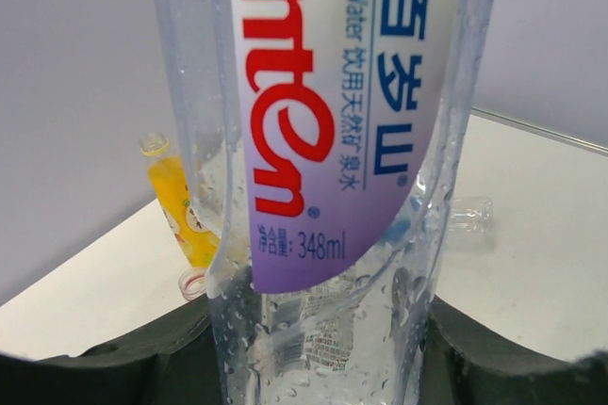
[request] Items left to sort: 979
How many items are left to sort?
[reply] There are 979 items left to sort.
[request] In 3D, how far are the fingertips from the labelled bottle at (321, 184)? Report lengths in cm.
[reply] 8.1
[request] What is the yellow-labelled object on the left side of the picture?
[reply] A bottle
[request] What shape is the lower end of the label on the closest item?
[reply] The lower end of the label is curved, sweeping up towards the right.
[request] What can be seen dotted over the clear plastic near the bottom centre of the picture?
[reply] Water droplets
